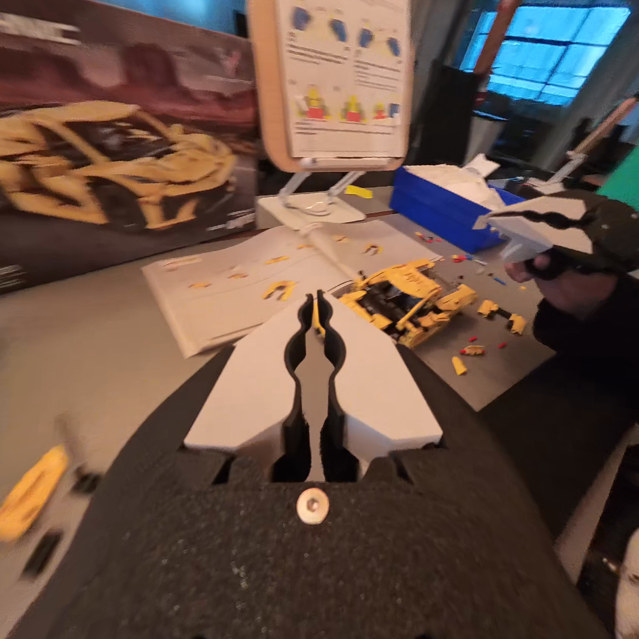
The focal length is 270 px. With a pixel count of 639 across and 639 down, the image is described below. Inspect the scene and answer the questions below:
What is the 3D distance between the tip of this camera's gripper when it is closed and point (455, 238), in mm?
604

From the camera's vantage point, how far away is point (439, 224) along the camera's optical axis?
2.140ft

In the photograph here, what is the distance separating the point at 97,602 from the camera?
0.128ft

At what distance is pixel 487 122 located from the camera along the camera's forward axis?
4.32 m

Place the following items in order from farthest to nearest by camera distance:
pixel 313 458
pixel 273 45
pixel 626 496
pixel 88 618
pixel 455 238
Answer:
pixel 455 238, pixel 273 45, pixel 626 496, pixel 313 458, pixel 88 618

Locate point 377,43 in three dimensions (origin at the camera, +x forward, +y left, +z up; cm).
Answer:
(47.6, -10.2, 48.9)

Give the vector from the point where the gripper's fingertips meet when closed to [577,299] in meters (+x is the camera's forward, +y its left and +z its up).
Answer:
(0.172, -0.312, 0.010)

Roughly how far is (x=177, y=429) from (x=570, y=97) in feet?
25.73

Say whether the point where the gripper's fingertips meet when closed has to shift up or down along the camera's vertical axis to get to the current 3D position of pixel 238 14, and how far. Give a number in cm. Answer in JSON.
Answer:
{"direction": "up", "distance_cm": 215.3}

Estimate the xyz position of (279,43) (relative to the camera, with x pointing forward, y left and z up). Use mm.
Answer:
(390, 58, 402)

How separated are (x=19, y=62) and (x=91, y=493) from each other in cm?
37.7

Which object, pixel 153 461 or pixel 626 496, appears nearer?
pixel 153 461

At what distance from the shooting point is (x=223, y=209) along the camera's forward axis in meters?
0.46

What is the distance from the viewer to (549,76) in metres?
4.86

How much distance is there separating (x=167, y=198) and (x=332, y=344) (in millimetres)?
403

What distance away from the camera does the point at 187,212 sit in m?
0.42

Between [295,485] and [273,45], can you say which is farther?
[273,45]

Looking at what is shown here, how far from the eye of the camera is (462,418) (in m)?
0.07

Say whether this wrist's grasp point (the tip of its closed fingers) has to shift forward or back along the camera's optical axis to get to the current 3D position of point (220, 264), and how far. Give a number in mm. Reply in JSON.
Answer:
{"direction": "forward", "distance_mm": 272}

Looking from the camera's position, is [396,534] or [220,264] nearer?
[396,534]

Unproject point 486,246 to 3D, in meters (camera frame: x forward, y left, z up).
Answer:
(0.603, -0.374, 0.165)

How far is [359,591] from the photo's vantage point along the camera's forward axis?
40 millimetres

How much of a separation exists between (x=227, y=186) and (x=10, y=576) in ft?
1.54

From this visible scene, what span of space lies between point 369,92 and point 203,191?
0.36m

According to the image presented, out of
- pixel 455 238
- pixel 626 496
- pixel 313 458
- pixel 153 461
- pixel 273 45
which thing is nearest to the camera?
pixel 153 461

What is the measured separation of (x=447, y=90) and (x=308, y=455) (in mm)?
1719

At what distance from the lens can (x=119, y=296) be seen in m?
0.35
